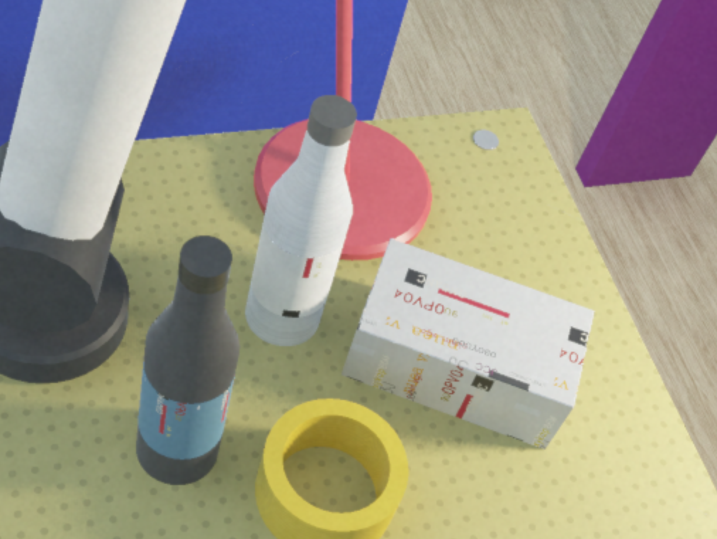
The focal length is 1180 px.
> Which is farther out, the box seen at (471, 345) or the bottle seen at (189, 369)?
box
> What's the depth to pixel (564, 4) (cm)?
274.4
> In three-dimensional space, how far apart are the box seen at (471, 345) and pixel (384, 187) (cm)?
19.9
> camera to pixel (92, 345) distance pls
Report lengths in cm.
84.9
